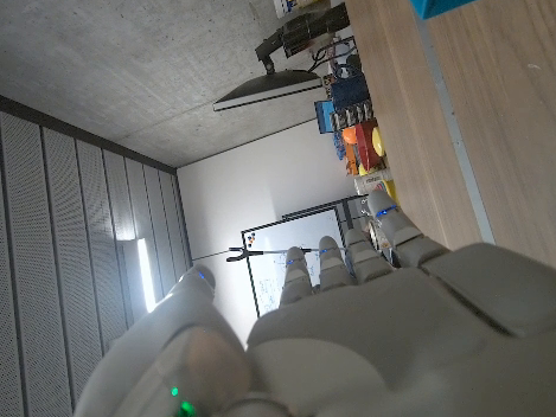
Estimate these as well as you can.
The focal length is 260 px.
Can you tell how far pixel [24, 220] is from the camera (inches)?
47.8 in.
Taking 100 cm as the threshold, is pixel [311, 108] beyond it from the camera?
Yes.
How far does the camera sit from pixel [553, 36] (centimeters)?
14.9 cm.
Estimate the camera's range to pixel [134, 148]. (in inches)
79.5 in.
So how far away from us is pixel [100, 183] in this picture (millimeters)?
1684 mm.
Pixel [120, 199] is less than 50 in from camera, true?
No.
